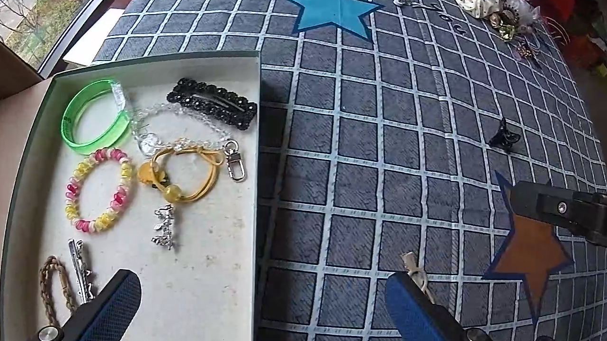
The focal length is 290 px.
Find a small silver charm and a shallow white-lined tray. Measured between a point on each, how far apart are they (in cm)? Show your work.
Small silver charm: pixel (166, 227), depth ≈ 20.4 cm
Shallow white-lined tray: pixel (187, 315), depth ≈ 18.5 cm
Gap in the image plane ≈ 6.2 cm
Depth gap = 20.4 - 18.5 = 1.9 cm
Distance = √(gap in the image plane² + depth gap²) = √(6.2² + 1.9²) = 6.5 cm
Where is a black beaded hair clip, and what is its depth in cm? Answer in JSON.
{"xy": [213, 104], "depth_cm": 23.1}
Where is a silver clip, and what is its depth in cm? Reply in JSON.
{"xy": [81, 270], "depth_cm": 18.8}
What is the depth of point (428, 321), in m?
0.072
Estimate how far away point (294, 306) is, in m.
0.189
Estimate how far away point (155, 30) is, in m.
0.285
